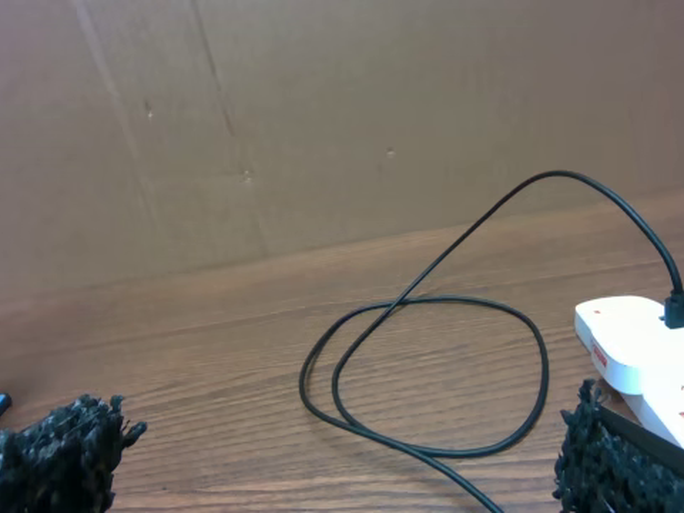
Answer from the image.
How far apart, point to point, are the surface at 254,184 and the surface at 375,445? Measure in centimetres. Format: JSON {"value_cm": 40.1}
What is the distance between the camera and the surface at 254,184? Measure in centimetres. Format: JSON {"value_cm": 62.3}
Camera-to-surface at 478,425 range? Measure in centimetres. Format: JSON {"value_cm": 32.1}
